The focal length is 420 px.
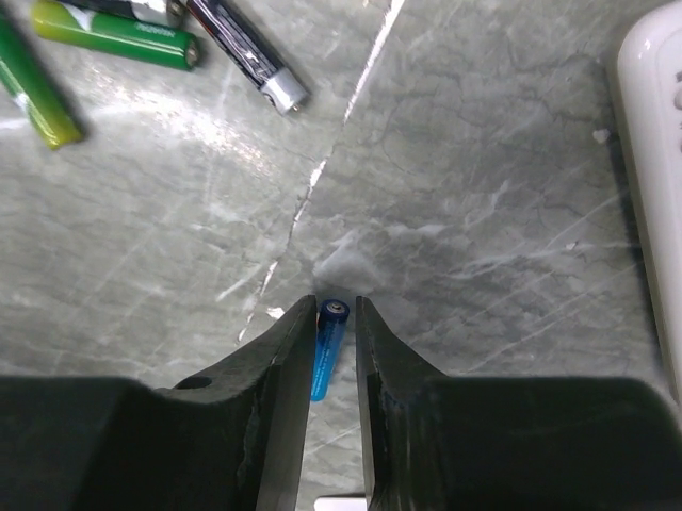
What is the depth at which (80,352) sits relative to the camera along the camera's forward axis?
0.18 metres

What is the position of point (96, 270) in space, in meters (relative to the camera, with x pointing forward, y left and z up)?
(0.158, 0.096, -0.007)

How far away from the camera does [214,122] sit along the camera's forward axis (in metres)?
0.13

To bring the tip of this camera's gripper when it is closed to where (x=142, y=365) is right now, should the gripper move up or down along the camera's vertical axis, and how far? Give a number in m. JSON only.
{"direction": "down", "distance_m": 0.030}

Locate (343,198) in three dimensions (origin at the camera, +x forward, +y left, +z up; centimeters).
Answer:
(13.7, 0.2, 1.8)

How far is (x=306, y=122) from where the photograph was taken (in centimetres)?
12.7

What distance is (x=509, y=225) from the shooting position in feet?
0.44

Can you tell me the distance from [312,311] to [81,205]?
0.09 metres

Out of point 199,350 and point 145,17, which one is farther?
point 199,350

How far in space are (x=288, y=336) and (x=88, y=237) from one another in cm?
9.8

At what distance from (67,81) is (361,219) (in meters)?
0.10

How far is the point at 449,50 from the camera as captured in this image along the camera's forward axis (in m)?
0.12

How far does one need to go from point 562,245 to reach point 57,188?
17.3 cm

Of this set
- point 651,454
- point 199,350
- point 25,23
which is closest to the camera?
point 651,454

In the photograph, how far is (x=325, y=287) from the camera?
0.15 metres

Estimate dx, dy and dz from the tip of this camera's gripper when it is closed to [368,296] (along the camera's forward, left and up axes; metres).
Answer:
(0.003, -0.012, 0.003)

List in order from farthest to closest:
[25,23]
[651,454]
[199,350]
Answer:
[199,350], [25,23], [651,454]

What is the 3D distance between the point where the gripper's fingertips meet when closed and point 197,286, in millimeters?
52

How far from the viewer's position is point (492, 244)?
0.14 metres

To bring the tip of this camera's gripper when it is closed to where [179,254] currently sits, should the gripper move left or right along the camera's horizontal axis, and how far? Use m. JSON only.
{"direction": "left", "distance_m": 0.056}

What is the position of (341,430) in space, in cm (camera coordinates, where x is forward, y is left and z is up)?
(18.4, 0.3, -7.8)

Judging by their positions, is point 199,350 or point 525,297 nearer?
point 525,297

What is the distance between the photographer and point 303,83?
0.12 meters

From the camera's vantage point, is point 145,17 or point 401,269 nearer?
point 145,17

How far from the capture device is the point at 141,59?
11.7cm

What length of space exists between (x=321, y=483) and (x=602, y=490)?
0.20 meters

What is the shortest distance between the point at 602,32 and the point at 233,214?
0.394 feet
